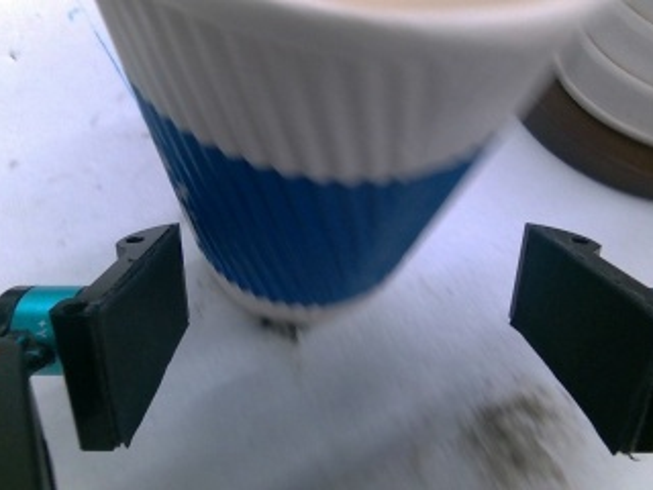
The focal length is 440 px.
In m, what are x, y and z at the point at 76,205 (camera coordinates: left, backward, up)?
(0.079, -0.136, 0.013)

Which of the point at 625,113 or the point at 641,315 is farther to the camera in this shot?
the point at 625,113

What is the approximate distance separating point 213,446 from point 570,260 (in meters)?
0.088

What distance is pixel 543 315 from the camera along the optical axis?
93mm

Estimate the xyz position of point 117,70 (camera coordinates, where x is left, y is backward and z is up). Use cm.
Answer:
(8.2, -16.9, 6.8)

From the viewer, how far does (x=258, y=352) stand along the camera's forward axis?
0.117 meters

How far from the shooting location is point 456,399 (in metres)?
0.116

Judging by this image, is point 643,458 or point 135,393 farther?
point 643,458

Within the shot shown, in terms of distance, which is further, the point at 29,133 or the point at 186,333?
the point at 29,133

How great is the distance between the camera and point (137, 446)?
102 mm

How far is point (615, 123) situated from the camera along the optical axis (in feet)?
0.512

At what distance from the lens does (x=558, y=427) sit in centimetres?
11.5

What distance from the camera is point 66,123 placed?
0.153m

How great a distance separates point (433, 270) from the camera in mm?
137

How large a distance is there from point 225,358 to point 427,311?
58 mm

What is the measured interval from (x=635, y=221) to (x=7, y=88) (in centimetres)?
23.1
